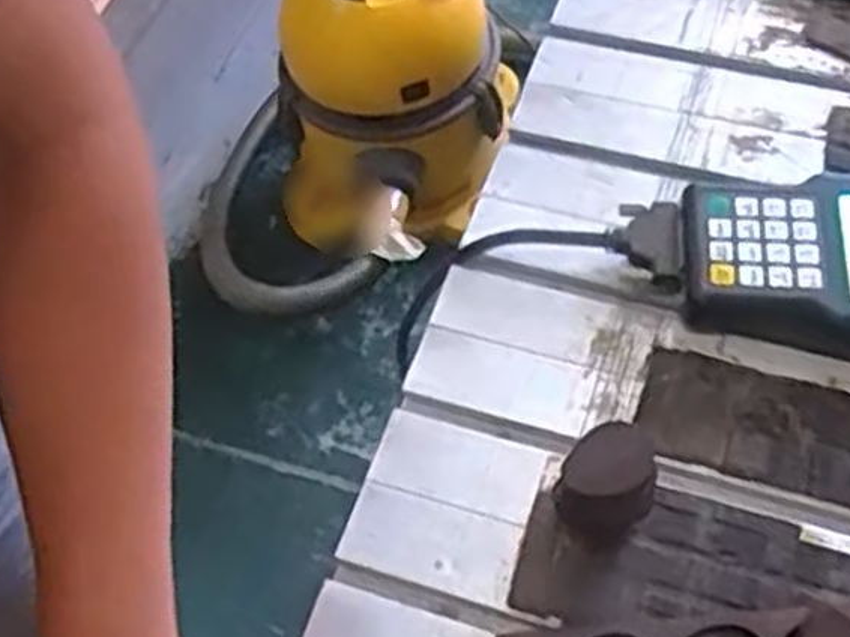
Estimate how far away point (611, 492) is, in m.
0.532
